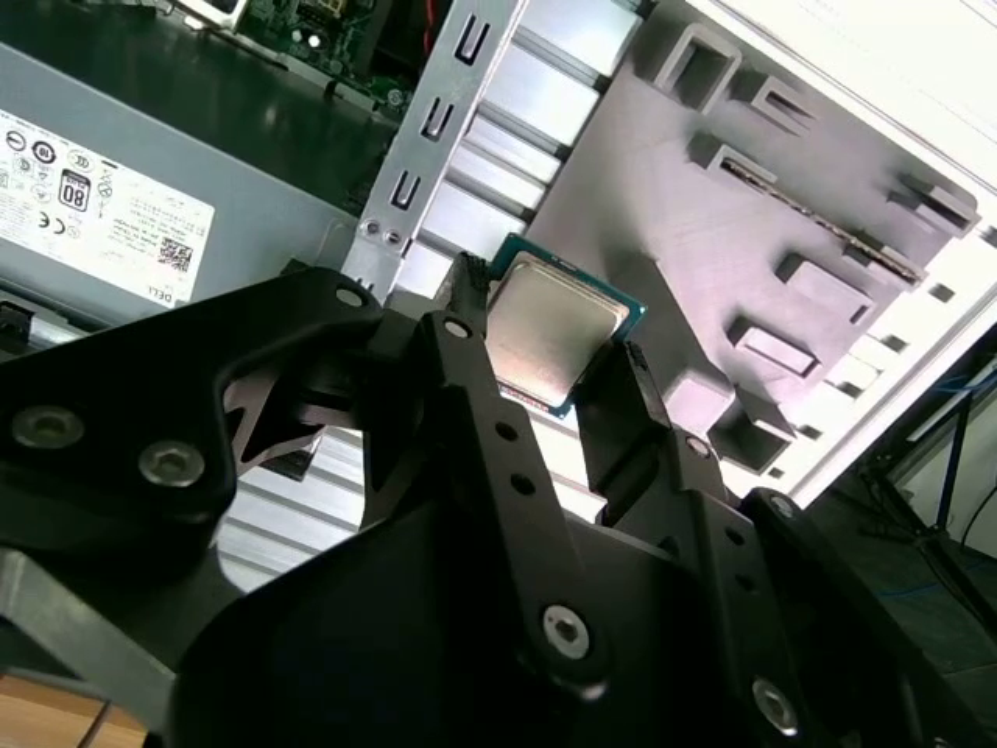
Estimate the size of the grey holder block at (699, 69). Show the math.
Physical size ≈ 3.4 cm
Opposite edges: (664, 45), (726, 87)
Size in the image = √((726 - 664)² + (87 - 45)²) = 75 px
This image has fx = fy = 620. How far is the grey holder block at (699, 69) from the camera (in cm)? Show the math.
Distance from the camera = focal length × physical size / size in the image = 620 × 3.4 / 75 = 28.1 cm
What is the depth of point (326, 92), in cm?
31.6
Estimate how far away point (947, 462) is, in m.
1.306
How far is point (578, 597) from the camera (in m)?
0.069
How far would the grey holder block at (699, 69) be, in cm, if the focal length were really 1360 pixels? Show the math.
Distance from the camera = focal length × physical size / size in the image = 1360 × 3.4 / 75 = 61.7 cm
